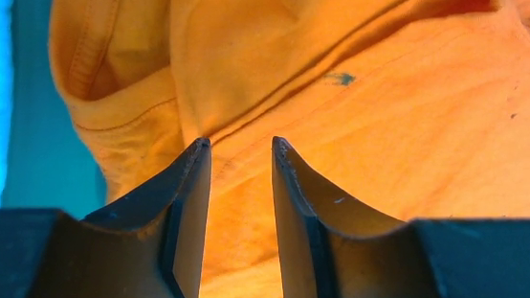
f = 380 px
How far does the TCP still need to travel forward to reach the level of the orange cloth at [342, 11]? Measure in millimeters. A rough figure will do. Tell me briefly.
Roughly 45mm.
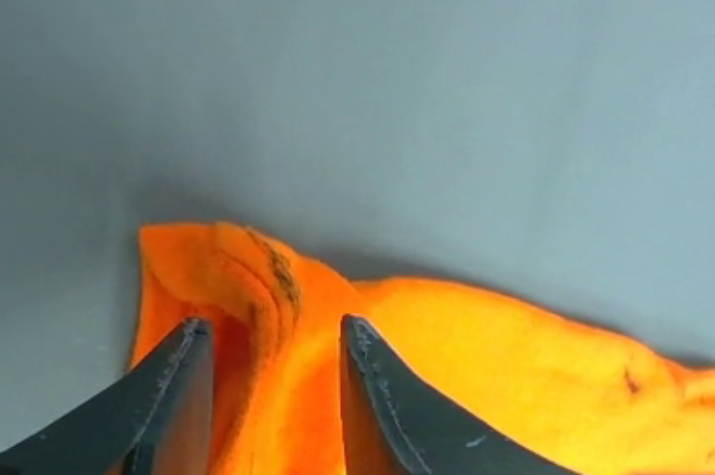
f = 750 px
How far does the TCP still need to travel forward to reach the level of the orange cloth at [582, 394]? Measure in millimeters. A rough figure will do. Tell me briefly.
Roughly 50mm.
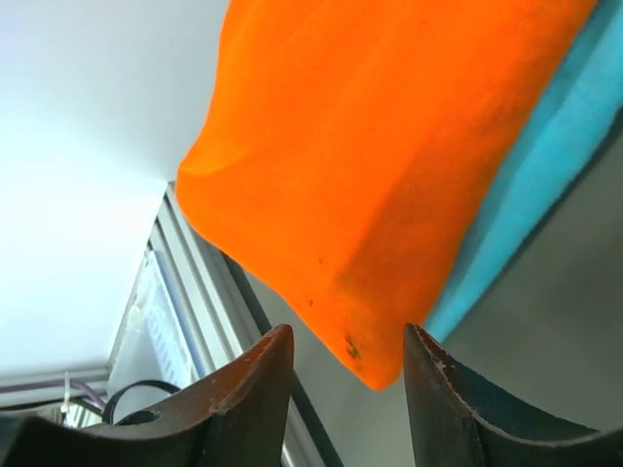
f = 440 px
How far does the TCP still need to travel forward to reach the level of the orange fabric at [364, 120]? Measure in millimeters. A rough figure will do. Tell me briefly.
Roughly 50mm.
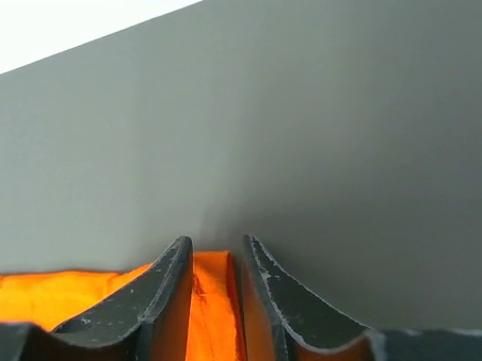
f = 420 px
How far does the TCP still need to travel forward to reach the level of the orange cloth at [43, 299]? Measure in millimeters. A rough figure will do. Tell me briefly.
Roughly 17mm.
